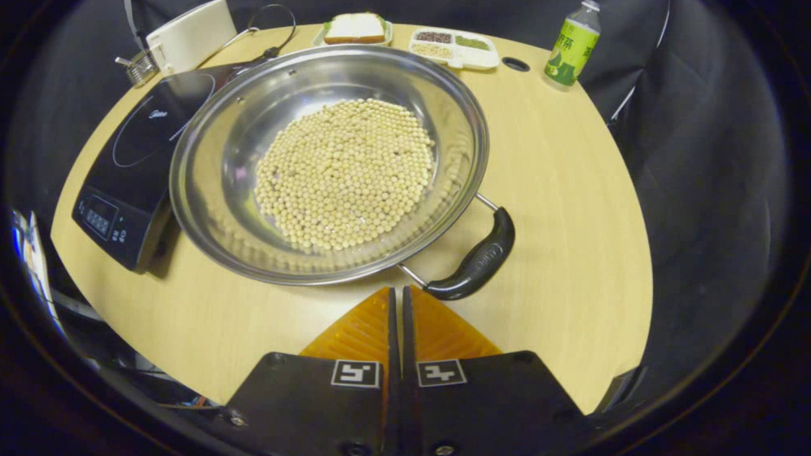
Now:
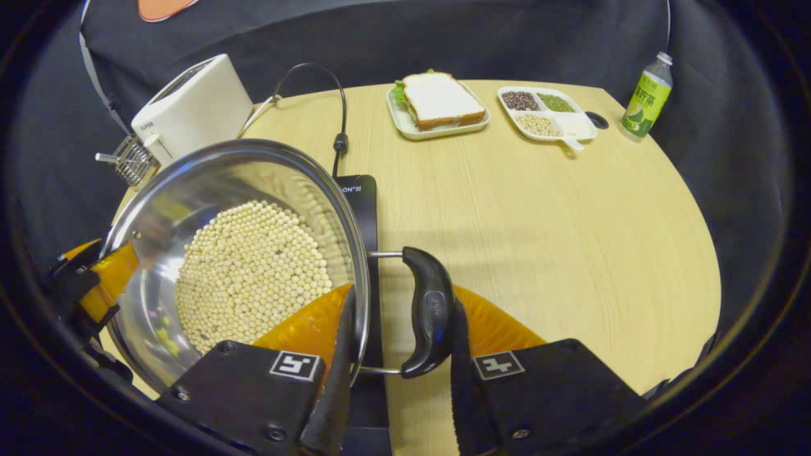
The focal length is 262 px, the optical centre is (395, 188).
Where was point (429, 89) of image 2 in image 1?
[351, 21]
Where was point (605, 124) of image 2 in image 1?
[525, 68]
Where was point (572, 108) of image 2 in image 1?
[488, 48]
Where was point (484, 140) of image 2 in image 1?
hidden
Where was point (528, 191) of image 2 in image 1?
hidden
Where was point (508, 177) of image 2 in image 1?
hidden
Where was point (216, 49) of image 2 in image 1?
out of view
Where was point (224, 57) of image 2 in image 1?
out of view
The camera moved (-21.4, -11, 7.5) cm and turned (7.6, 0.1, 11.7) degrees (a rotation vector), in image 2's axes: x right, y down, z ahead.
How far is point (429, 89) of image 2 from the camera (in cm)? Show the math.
Match in image 1: (351, 21)
Lens distortion: too large to triangulate
Estimated depth: about 39.2 cm
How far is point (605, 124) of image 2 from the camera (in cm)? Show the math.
Match in image 1: (525, 68)
Lens distortion: too large to triangulate
Estimated depth: about 37.3 cm
